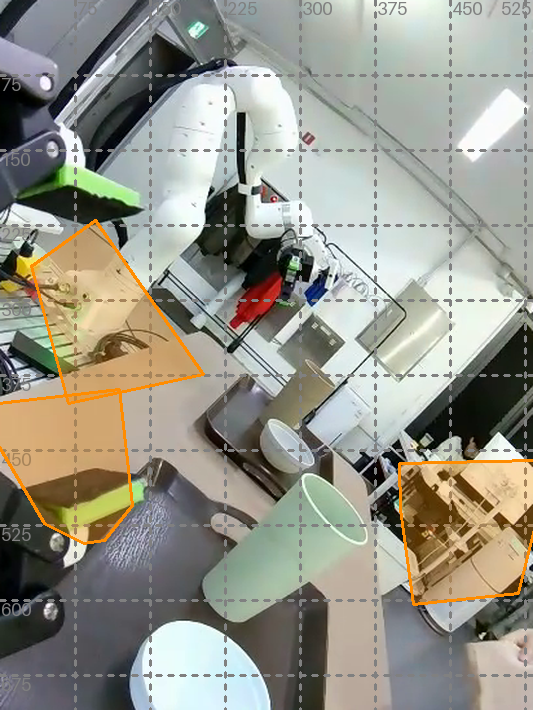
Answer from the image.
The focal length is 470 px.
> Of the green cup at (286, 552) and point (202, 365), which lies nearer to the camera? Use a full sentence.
In the comparison between the green cup at (286, 552) and point (202, 365), the closer to the camera is the green cup at (286, 552).
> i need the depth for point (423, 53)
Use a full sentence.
The distance between the lens and point (423, 53) is 2.34 metres.
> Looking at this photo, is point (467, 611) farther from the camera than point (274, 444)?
Yes
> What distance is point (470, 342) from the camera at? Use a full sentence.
The image puts point (470, 342) at a depth of 4.34 metres.
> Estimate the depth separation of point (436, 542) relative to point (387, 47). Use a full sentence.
Subtracting the depth of point (387, 47) from that of point (436, 542) gives 0.40 metres.
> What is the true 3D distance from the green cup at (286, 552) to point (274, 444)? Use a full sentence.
In the real scene, the green cup at (286, 552) and point (274, 444) are separated by 0.40 metres, point to point.
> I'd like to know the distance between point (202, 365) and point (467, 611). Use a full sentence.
The distance separating point (202, 365) and point (467, 611) is roughly 2.84 metres.
